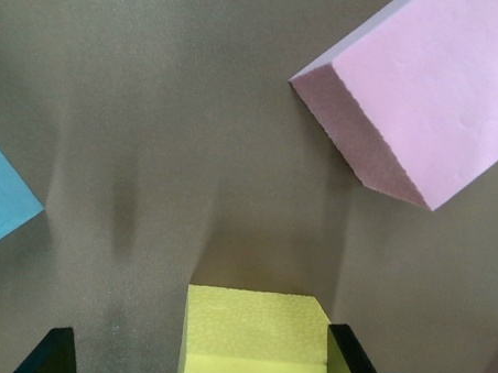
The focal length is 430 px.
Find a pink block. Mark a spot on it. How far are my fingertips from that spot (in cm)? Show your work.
Where the fingertips would meet: pixel (200, 332), depth: about 16.4 cm
Pink block: pixel (441, 88), depth: about 13.3 cm
Forward = object depth - fingertip depth = 13.3 - 16.4 = -3.1 cm
Right of the fingertips: about 7.7 cm
Down from the fingertips: about -8.8 cm
Distance = sqrt(forward^2 + right^2 + down^2) = sqrt((-3.1)^2 + 7.7^2 + (-8.8)^2) = 12.1 cm
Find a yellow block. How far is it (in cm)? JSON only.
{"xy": [253, 363], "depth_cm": 13.7}
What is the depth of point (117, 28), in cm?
17.9
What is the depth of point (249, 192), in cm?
19.2
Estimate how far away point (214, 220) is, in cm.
19.3
